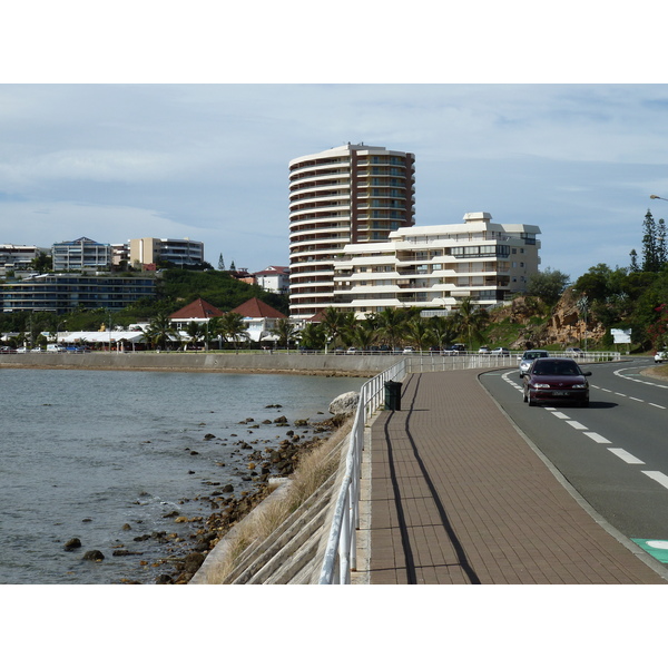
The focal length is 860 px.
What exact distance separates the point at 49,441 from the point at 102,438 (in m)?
2.21

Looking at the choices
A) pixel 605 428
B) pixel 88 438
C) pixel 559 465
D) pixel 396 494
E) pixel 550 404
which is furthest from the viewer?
pixel 88 438

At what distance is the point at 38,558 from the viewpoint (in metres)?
16.2

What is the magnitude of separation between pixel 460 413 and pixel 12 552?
1163 cm

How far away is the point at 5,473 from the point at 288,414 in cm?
2103

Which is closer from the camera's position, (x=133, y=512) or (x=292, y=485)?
(x=292, y=485)

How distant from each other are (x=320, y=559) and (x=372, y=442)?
8.38 meters

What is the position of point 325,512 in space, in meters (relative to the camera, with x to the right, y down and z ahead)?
(-0.11, 2.27, 10.88)

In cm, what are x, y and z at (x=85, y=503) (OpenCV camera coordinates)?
(-628, 429, 2164)

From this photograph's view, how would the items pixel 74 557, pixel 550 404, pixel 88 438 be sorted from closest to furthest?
1. pixel 74 557
2. pixel 550 404
3. pixel 88 438

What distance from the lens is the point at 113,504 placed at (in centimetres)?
2138

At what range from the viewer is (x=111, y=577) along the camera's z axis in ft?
48.5

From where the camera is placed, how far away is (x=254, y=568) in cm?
1175

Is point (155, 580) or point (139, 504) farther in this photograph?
point (139, 504)

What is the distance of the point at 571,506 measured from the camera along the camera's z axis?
1028 centimetres

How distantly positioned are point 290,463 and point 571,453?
11900 millimetres

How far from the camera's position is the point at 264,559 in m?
11.8

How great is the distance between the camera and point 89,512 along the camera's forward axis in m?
20.5

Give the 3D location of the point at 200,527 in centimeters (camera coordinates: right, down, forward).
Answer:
(-285, 413, 1834)

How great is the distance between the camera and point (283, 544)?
12227mm

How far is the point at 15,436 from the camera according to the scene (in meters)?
37.9

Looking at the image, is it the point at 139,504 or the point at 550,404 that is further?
the point at 550,404

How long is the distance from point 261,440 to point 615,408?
14.8 meters
